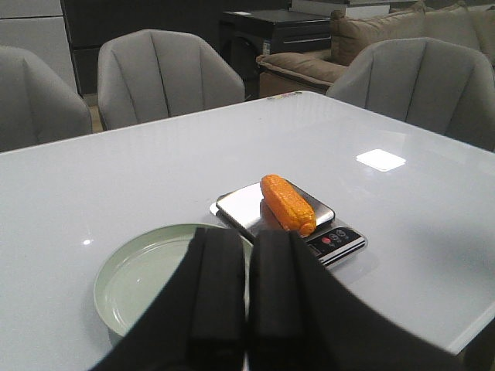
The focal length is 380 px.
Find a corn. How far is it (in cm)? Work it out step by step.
Position in the image: (295, 214)
Opposite edges: (275, 215), (298, 194)
Span in pixels = √((298 − 275)² + (215 − 194)²) = 31 px
Actual span ≈ 4.3 cm
Depth = focal length × actual span ÷ span in pixels = 380 × 4.3 ÷ 31 = 52.7 cm
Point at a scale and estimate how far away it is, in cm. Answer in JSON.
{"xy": [241, 209], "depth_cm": 55.4}
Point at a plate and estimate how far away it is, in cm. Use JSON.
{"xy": [133, 276], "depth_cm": 46.9}
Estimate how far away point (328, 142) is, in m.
0.861
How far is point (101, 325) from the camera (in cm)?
41.5
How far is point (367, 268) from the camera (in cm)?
50.5
